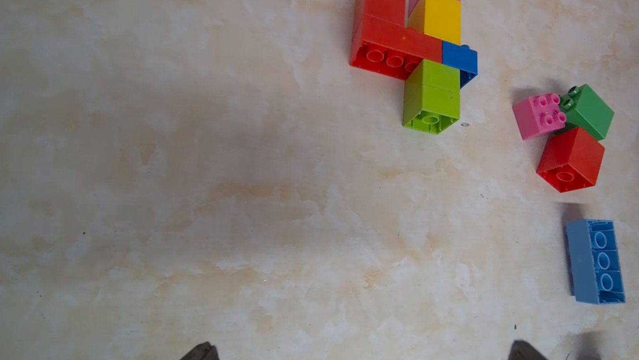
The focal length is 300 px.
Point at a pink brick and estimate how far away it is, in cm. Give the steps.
Position in the image: (539, 116)
Edge pixels: (534, 97), (546, 133)
Size in the image = sqrt((546 - 534)^2 + (133 - 97)^2) = 38 px
Actual size: about 3.1 cm
Distance = focal length * actual size / size in the image = 300 * 3.1 / 38 = 24.5 cm
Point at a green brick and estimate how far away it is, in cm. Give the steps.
Position in the image: (587, 110)
Edge pixels: (560, 101), (612, 119)
Size in the image = sqrt((612 - 560)^2 + (119 - 101)^2) = 55 px
Actual size: about 4.9 cm
Distance = focal length * actual size / size in the image = 300 * 4.9 / 55 = 26.7 cm
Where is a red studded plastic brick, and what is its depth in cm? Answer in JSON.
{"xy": [572, 158], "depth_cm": 25.0}
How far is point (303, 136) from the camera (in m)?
0.21
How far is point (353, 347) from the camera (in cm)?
20.0
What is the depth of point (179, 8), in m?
0.20
